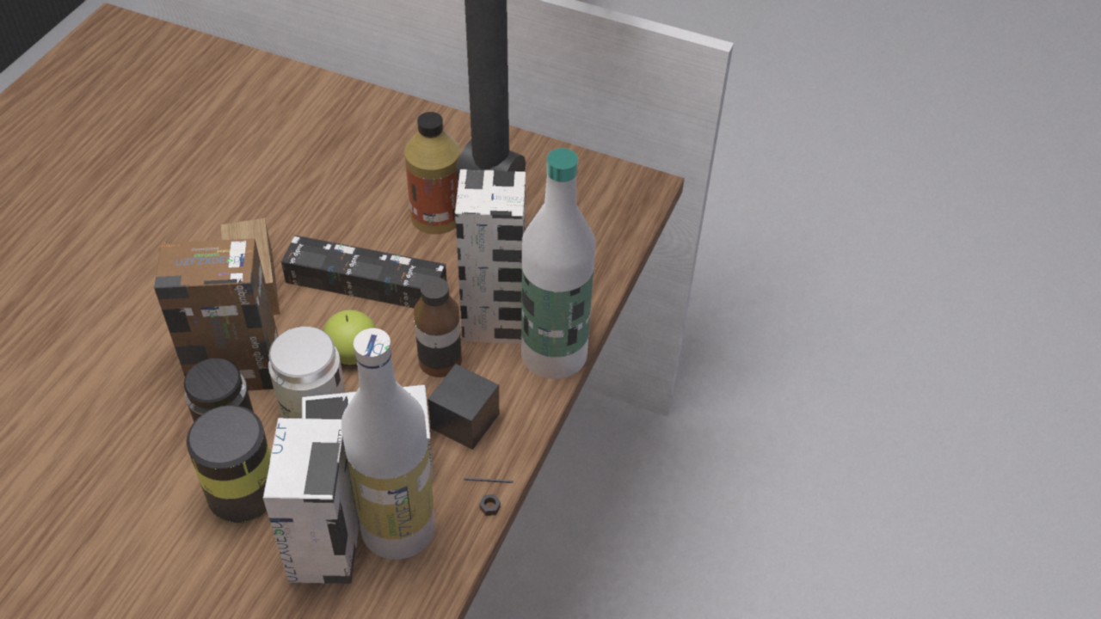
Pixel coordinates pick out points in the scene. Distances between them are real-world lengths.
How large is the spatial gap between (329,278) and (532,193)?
0.977ft

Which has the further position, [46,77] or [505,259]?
[46,77]

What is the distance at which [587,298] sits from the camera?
1267 millimetres

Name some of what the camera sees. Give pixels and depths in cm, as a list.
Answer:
- box (490, 254): 126.4 cm

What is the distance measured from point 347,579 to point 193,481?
21.1 centimetres

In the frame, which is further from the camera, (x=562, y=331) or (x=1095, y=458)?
(x=1095, y=458)

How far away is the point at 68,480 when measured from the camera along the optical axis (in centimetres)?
124.6

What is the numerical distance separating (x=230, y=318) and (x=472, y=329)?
27.6cm

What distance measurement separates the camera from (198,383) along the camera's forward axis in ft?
3.98

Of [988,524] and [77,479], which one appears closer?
[77,479]

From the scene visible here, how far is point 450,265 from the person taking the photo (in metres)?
1.46

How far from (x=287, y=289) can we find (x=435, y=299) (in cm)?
25.6

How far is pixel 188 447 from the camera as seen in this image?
1148 mm

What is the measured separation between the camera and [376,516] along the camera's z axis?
113.5 centimetres

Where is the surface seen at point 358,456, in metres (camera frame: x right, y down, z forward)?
(-0.172, 0.132, 1.064)

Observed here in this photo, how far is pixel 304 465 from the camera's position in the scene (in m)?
1.08

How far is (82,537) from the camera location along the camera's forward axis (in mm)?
1202

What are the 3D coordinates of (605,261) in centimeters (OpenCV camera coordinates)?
(6.7, -5.9, 146.6)
